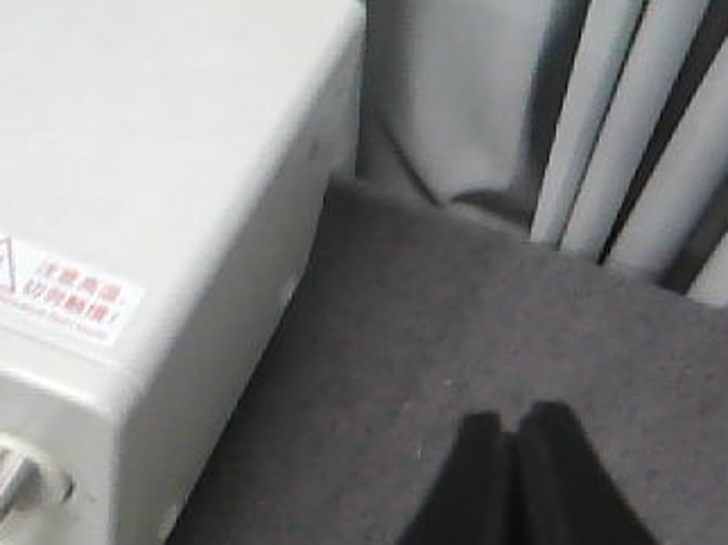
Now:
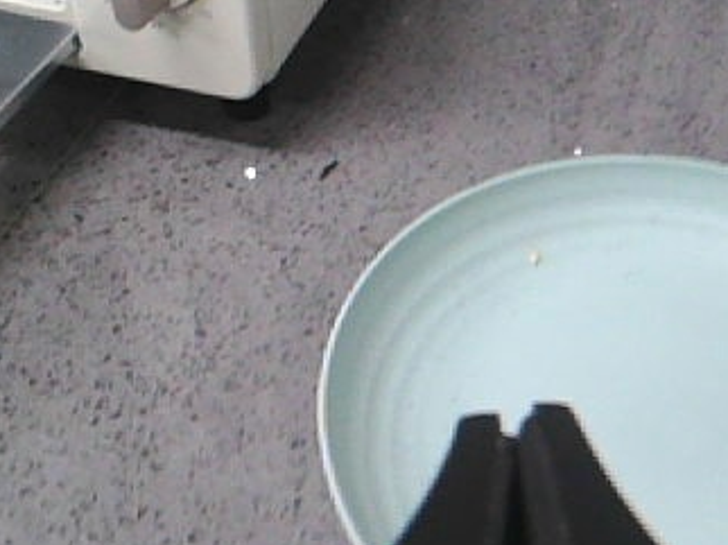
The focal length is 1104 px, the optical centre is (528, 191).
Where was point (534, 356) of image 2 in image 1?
out of view
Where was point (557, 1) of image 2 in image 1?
[405, 438]
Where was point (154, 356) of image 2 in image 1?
out of view
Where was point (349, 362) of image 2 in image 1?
out of view
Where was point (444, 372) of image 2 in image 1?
out of view
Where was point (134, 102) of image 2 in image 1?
out of view
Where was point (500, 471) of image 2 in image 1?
on the gripper
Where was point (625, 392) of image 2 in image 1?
out of view
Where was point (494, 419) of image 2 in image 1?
on the gripper
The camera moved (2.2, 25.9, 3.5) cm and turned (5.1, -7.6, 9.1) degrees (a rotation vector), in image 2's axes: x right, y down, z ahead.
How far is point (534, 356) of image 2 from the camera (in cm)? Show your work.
In image 1: out of view, so can't triangulate
Depth ~ 33.5 cm
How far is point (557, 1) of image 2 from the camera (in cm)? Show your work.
In image 1: (405, 438)
Lens distortion: small
Corrected for the turn = (405, 438) rotated by (-5.1, 7.6, -9.1) degrees = (600, 547)
Shift in y = 547 - 1 = 546 px
Pixels from centre = 547 - 191 = 356 px
Depth = (focal length * move down - pixels from centre * move ahead) / shift = (1104 * 25.9 - 356 * 3.5) / 546 = (28593.6 - 1246) / 546 = 27347.6 / 546 = 50.1 cm
